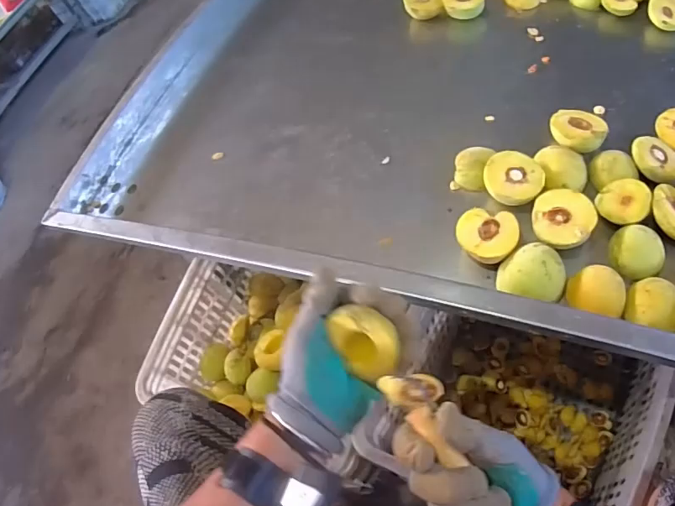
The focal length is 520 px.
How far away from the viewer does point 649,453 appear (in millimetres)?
471

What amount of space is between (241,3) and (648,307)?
3.138ft

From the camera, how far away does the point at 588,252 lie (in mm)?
510

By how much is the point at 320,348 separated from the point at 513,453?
16.6 centimetres

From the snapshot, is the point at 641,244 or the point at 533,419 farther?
the point at 533,419

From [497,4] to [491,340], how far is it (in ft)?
1.921

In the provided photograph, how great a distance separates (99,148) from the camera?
0.781 metres

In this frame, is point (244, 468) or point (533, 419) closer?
point (244, 468)

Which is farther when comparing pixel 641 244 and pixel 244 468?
pixel 641 244

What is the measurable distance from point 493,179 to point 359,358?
0.854ft

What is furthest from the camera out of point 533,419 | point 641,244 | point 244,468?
point 533,419

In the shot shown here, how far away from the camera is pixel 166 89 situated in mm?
881

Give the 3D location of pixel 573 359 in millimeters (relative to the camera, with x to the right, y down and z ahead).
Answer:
(402, 172, 799)

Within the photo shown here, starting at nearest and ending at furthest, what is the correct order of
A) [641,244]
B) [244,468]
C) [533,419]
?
[244,468] → [641,244] → [533,419]

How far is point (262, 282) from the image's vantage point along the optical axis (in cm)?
88.8

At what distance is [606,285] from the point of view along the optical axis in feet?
1.454

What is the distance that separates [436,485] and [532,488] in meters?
0.075

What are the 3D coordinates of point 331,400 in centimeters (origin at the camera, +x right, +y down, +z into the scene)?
(-0.5, 11.4, 38.7)

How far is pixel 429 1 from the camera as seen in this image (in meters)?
0.774

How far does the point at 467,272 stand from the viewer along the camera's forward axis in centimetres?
51.7

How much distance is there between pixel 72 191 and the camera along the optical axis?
2.499 feet

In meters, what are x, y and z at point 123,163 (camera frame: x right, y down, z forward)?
(-0.355, -0.158, 0.801)

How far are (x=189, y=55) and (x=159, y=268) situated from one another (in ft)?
1.727
